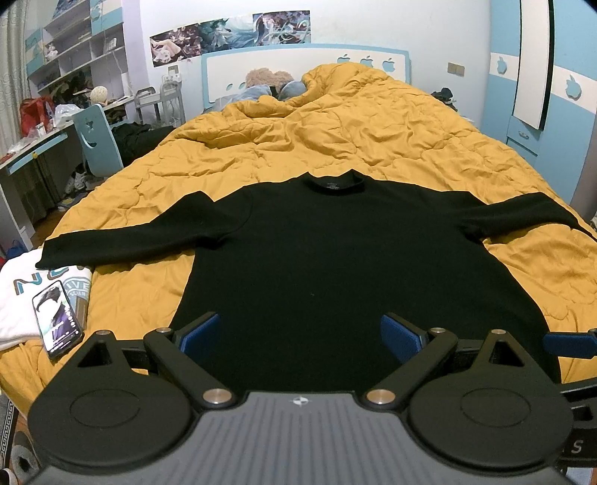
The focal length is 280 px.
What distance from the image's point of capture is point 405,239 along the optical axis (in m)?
0.460

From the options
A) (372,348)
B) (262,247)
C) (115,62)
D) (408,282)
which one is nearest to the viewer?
(372,348)

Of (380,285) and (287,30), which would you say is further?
(287,30)

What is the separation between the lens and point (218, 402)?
0.187 feet

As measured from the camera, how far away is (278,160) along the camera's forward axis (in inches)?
32.55

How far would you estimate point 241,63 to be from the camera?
170.2 centimetres

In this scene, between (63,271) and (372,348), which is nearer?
(372,348)

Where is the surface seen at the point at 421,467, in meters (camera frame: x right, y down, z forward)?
(0.023, 0.040, 0.036)

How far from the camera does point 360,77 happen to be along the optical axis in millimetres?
1192

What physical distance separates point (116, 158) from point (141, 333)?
46.07 inches

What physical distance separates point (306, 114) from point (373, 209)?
0.664 metres

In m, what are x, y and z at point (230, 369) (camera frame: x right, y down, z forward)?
(-0.074, 0.129, 0.274)

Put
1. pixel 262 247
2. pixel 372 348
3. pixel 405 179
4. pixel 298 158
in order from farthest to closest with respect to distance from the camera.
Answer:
pixel 298 158, pixel 405 179, pixel 262 247, pixel 372 348

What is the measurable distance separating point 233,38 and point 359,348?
2213 millimetres

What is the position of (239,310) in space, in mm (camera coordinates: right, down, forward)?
(-75, 77, 342)

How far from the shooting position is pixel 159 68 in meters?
1.680

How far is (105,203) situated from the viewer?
0.607 m

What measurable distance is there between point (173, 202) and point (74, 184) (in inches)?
86.07

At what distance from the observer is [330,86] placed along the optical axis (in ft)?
4.081

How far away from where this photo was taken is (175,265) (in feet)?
1.436

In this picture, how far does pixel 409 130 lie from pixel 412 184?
0.325 meters

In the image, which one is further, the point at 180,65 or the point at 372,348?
the point at 180,65

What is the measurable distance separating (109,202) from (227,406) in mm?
762
